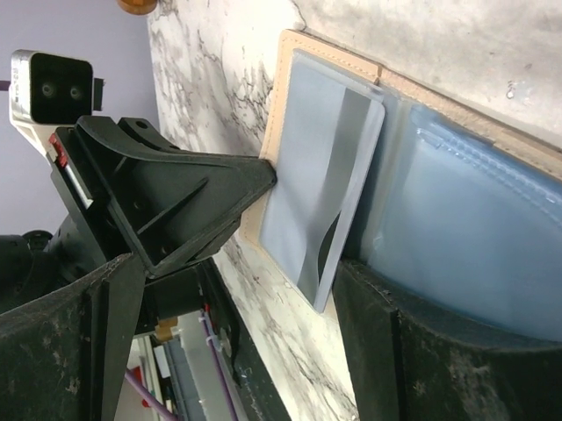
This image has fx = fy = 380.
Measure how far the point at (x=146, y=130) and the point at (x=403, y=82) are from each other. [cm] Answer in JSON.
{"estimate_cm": 17.3}
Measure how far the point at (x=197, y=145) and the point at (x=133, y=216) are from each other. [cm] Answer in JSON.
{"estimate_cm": 17.4}
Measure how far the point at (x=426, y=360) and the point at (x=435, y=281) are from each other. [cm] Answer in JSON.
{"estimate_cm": 4.2}
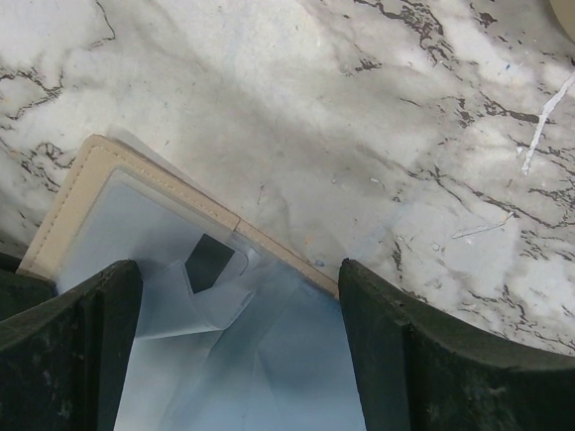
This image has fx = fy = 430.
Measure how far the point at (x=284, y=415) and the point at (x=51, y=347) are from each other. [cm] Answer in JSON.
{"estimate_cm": 11.0}
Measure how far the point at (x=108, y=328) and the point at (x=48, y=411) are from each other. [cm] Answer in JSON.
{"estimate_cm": 3.4}
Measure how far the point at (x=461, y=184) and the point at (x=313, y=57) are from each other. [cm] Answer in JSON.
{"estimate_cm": 6.3}
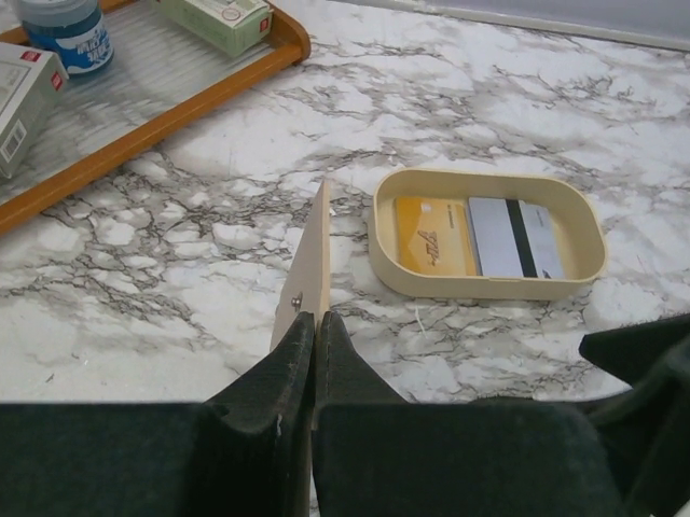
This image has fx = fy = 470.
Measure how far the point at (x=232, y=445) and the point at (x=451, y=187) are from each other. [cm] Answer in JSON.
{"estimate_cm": 39.1}
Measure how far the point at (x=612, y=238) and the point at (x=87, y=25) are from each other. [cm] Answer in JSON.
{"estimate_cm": 50.1}
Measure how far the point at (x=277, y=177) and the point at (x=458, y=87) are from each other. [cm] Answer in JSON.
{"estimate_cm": 23.6}
